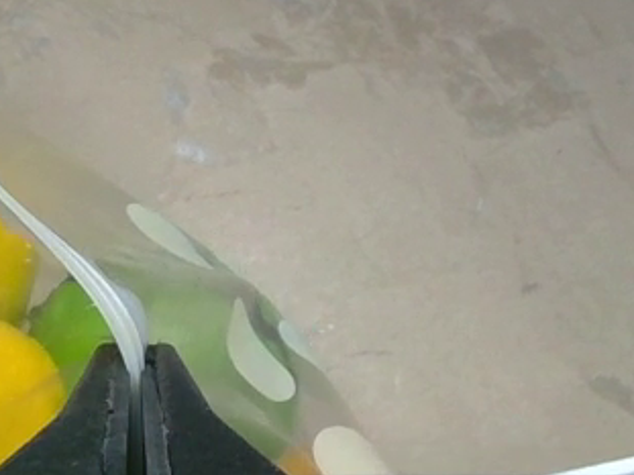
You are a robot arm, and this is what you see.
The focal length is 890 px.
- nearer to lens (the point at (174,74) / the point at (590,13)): The point at (174,74).
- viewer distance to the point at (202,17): 21.3 inches.
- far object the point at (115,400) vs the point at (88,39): The point at (88,39).
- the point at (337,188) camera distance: 19.5 inches.
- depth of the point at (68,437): 3.7 inches.
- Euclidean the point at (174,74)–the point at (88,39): 2.3 inches.
